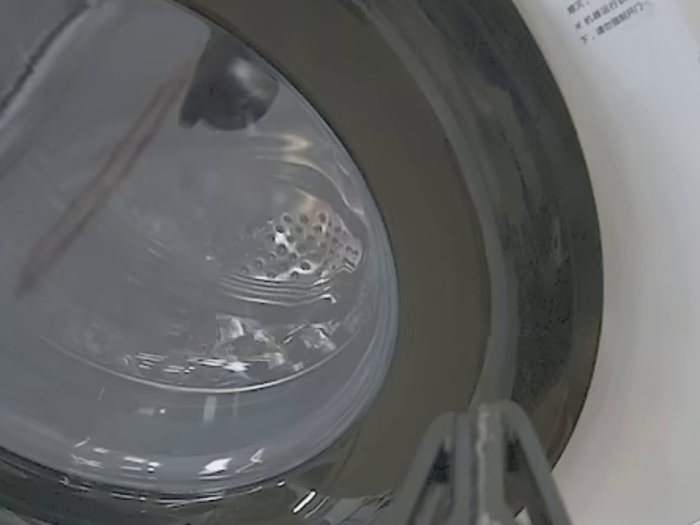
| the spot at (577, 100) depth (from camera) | 304 millimetres. |
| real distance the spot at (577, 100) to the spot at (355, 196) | 108 millimetres. |
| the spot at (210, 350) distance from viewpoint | 431 millimetres. |
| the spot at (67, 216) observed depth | 411 millimetres. |
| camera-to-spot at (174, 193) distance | 395 millimetres. |
